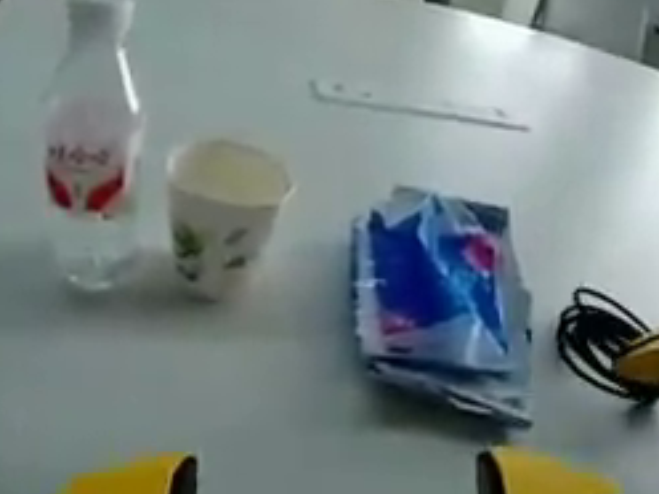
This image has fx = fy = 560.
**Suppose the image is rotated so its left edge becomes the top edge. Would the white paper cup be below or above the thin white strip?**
above

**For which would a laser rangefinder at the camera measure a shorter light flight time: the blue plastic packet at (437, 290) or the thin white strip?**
the blue plastic packet

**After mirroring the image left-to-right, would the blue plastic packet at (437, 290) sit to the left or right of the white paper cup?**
left

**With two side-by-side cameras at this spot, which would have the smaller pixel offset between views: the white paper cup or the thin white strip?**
the thin white strip

